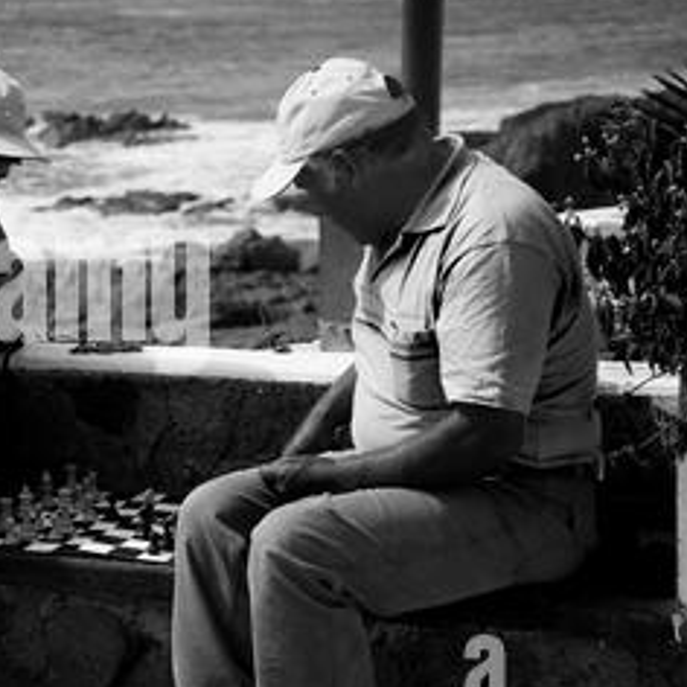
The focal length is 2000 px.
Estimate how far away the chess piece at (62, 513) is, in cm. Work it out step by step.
Edges: (64, 489), (61, 539)
Physical span ≈ 11.5 cm
Span in pixels = sqrt((64 - 61)^2 + (539 - 489)^2) = 50 px
Distance from the camera = focal length * physical span / span in pixels = 2000 * 11.5 / 50 = 460.0 cm
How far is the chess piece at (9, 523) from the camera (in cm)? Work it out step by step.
Edges: (3, 498), (13, 544)
Physical span ≈ 10.8 cm
Span in pixels = sqrt((13 - 3)^2 + (544 - 498)^2) = 47 px
Distance from the camera = focal length * physical span / span in pixels = 2000 * 10.8 / 47 = 459.6 cm
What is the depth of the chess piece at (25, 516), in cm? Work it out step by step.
Edges: (23, 485), (28, 542)
Physical span ≈ 13.0 cm
Span in pixels = sqrt((28 - 23)^2 + (542 - 485)^2) = 57 px
Distance from the camera = focal length * physical span / span in pixels = 2000 * 13.0 / 57 = 456.1 cm
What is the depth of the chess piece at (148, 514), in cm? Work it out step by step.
Edges: (149, 489), (145, 538)
Physical span ≈ 11.4 cm
Span in pixels = sqrt((149 - 145)^2 + (538 - 489)^2) = 49 px
Distance from the camera = focal length * physical span / span in pixels = 2000 * 11.4 / 49 = 465.3 cm
